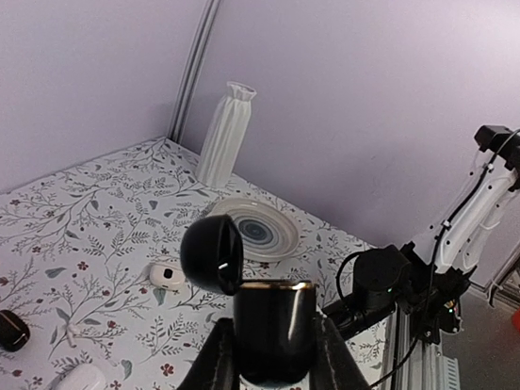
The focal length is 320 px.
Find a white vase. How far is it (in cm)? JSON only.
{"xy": [226, 131], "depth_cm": 68.5}
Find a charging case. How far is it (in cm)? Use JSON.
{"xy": [84, 382], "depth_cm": 24.5}
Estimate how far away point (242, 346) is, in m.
0.073
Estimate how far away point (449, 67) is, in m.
0.628
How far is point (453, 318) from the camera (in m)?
0.579
